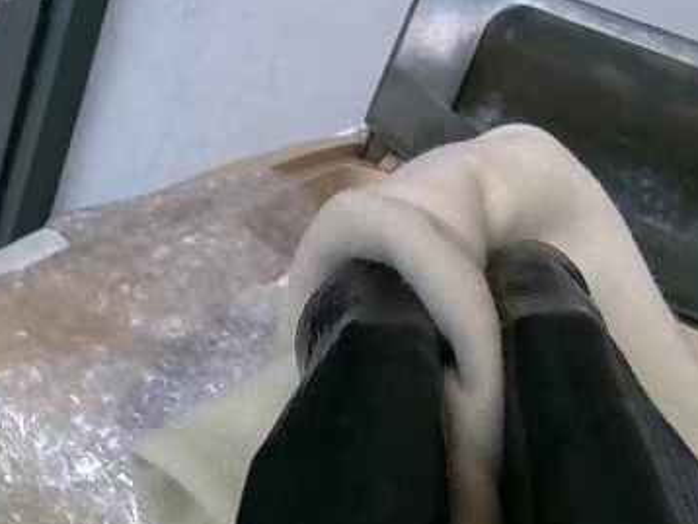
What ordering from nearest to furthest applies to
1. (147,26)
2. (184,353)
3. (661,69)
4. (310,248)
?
(310,248)
(184,353)
(661,69)
(147,26)

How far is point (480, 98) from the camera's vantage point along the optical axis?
586 millimetres

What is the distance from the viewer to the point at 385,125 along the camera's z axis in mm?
579

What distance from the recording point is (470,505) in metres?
0.07

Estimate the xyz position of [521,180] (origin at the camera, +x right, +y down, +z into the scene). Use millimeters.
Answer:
(23, -11, 103)

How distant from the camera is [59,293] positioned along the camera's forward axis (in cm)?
29.7

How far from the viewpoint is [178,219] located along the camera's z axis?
33.6 centimetres

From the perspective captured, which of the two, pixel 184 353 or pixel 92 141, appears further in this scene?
pixel 92 141

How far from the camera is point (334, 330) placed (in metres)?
0.07

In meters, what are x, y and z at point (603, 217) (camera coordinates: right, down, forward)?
(0.036, -0.006, 0.110)

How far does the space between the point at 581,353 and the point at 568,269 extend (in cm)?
2.2

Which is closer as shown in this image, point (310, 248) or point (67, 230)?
point (310, 248)

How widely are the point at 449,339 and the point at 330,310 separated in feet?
0.04

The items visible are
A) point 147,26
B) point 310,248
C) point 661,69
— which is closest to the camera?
point 310,248

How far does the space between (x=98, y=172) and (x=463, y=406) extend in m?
0.85

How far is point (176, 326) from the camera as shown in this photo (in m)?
0.29

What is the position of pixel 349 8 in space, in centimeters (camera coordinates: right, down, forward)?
(0.1, -24.4, 75.3)

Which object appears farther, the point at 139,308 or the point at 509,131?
the point at 139,308

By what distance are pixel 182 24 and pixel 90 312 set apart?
1.923 ft

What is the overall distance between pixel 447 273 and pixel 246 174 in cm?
29.7

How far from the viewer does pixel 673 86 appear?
20.67 inches

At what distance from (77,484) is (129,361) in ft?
0.14

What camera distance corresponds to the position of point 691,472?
62 mm
